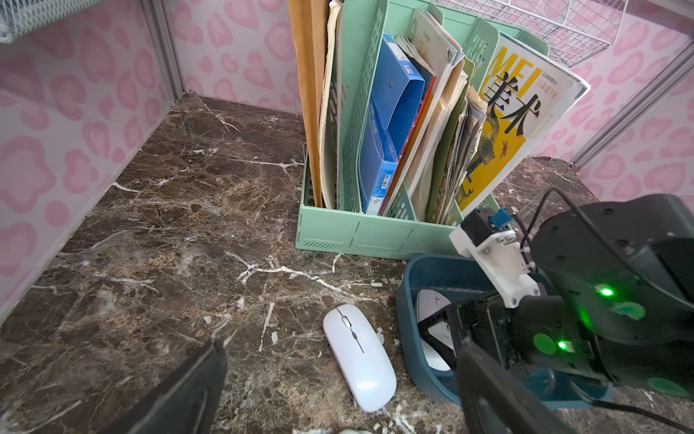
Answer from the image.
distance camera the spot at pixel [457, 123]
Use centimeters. I'd estimate 29.8 centimeters.
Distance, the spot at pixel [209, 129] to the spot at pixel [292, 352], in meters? It's about 0.455 meters.
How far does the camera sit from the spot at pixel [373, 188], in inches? Looks like 12.1 inches.
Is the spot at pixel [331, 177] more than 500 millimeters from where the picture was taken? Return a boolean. false
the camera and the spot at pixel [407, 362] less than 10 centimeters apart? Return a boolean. false
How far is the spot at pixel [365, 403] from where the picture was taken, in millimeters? About 261 millimeters from the camera.
